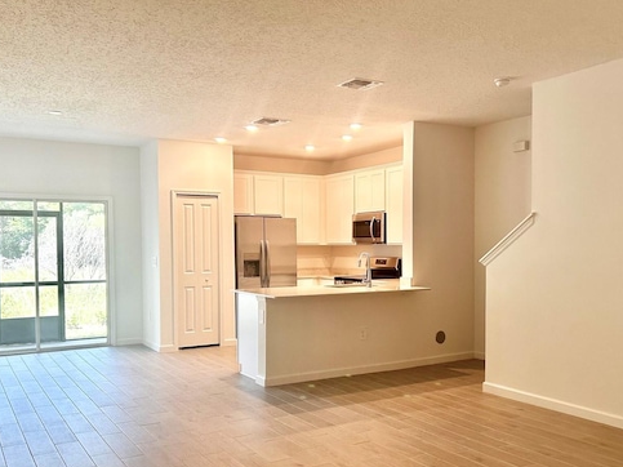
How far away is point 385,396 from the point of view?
5109mm

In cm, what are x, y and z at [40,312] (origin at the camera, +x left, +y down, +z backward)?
(337, 99, -756)

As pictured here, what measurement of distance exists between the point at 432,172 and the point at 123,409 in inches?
155

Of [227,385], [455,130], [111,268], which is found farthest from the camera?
[111,268]

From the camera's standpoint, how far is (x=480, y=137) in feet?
22.3

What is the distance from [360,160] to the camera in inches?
344

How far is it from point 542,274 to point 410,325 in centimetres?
197

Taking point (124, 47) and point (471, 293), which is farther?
point (471, 293)

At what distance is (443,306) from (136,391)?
3.34m

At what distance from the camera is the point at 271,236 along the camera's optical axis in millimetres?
8188

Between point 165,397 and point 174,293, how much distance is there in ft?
8.16

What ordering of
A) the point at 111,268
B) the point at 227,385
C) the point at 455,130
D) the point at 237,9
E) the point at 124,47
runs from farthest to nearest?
the point at 111,268
the point at 455,130
the point at 227,385
the point at 124,47
the point at 237,9

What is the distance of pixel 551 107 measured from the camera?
472 cm

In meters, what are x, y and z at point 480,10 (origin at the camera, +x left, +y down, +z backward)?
(-0.94, -1.23, -3.35)

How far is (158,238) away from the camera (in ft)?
24.7

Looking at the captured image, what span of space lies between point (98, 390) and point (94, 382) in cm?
35

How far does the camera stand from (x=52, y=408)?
16.1ft

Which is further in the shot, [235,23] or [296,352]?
[296,352]

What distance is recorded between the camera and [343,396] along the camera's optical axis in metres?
5.12

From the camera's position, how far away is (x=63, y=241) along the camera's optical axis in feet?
25.3

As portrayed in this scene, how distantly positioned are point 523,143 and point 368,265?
2.04 metres

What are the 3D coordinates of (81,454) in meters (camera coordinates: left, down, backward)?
(1.44, 1.39, -3.77)

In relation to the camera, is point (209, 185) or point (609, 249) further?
point (209, 185)
